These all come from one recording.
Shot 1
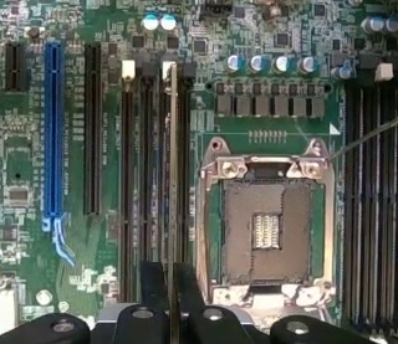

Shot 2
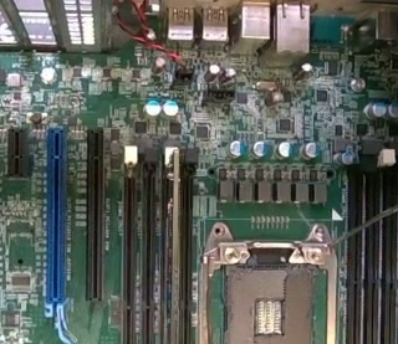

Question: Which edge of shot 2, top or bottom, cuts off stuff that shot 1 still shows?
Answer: bottom

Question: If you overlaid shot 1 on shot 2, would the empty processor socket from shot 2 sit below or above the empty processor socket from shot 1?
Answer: below

